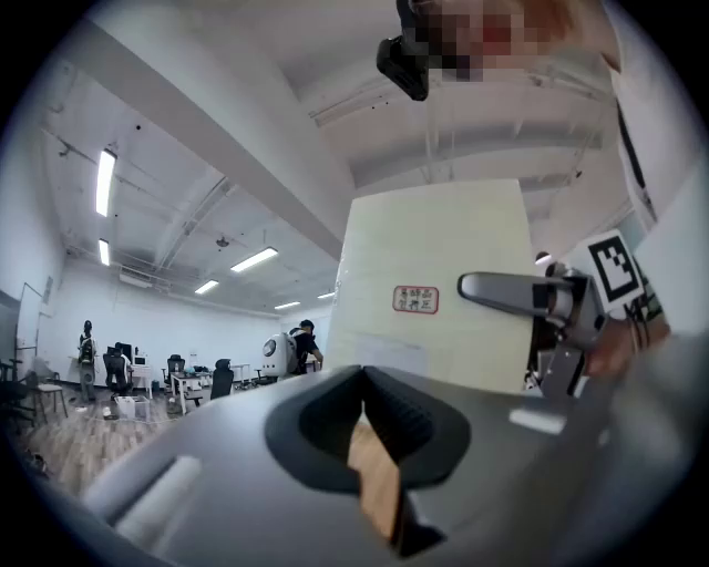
Now determine: the spot at (x=270, y=137) or the spot at (x=230, y=313), which is farther from the camera? Answer: the spot at (x=230, y=313)
What is the depth value of the spot at (x=261, y=178)? Answer: 2.6 feet
Camera-to-spot at (x=223, y=317) range? Answer: 15.8 feet
need distance the spot at (x=270, y=137) to the spot at (x=261, y=178) Answer: 1.0 feet
What is the Euclidean distance between the spot at (x=214, y=265) and the spot at (x=230, y=313)? Answer: 6.8 feet
How much depth separates the spot at (x=240, y=229) from the spot at (x=214, y=265)? Answer: 3.0 feet
Could you estimate how far the spot at (x=346, y=169) is from the camera? Answer: 6.9 feet
Distance of the spot at (x=346, y=169) relative to the spot at (x=223, y=317)? Answer: 19.5 feet
